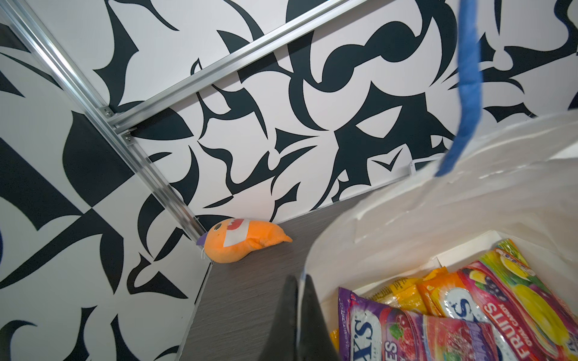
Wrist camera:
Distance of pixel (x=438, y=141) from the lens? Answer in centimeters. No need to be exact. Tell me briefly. Close to 54 cm.
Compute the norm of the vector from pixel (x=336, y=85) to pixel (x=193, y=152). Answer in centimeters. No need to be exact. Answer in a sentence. My estimate is 39 cm.
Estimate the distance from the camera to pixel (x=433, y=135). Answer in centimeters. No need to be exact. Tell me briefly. 53 cm from the camera.
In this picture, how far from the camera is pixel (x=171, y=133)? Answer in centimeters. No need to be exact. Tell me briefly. About 50 cm.
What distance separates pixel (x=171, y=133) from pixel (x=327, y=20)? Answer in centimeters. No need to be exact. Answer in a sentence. It's about 44 cm.
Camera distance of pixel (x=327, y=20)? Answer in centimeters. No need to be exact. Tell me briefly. 42 cm from the camera.
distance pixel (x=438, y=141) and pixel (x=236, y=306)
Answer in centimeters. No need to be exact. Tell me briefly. Roughly 62 cm.
